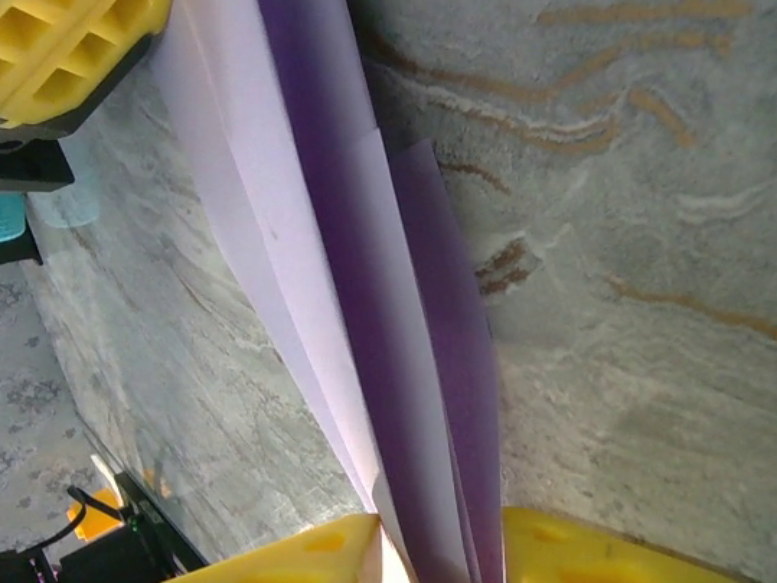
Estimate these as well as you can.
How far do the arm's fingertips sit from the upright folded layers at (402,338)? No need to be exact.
3 centimeters
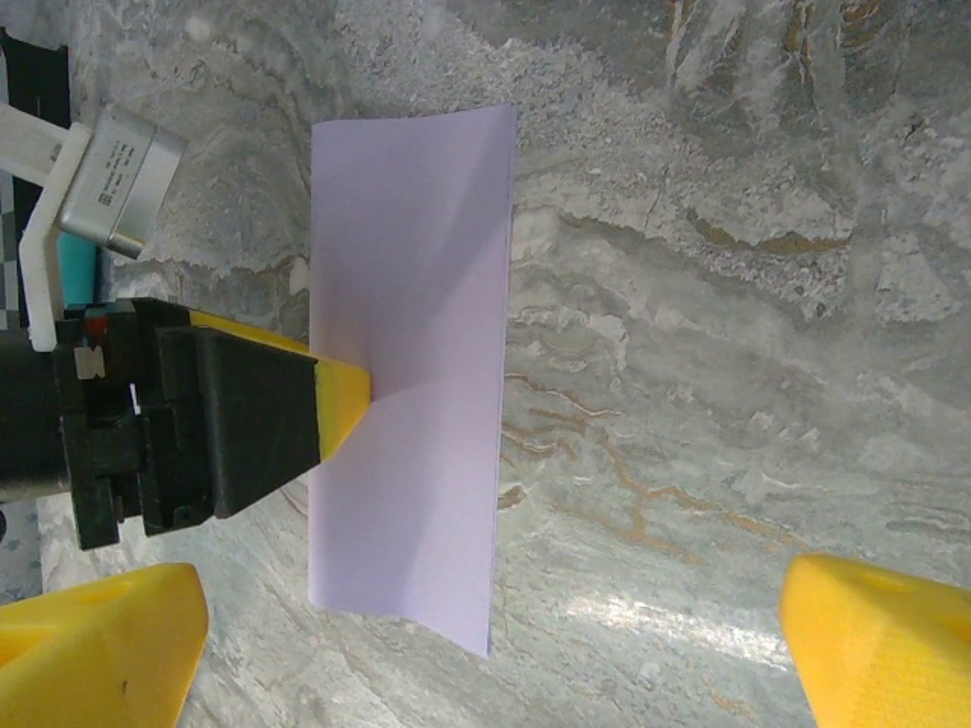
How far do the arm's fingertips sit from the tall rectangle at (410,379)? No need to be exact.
15 centimeters
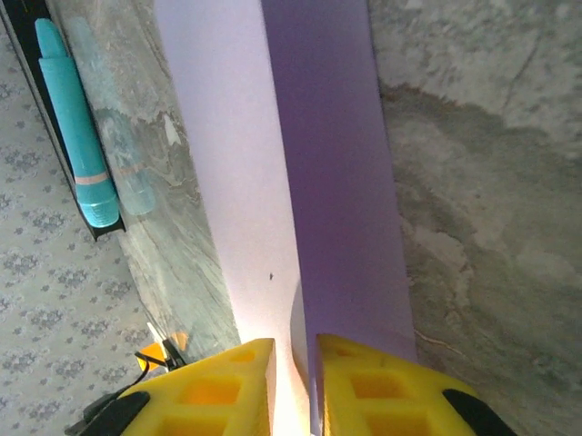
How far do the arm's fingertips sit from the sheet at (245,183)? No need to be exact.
6 centimeters
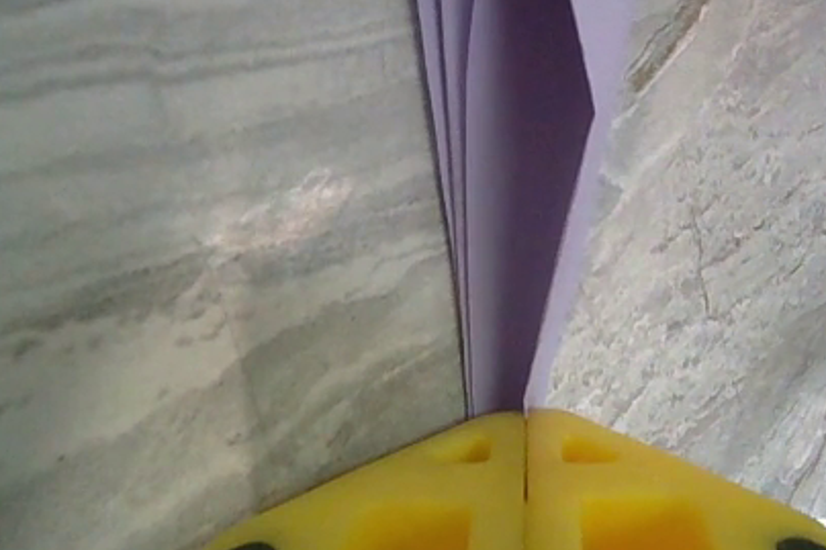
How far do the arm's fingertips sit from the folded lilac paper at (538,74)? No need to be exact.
4 centimeters
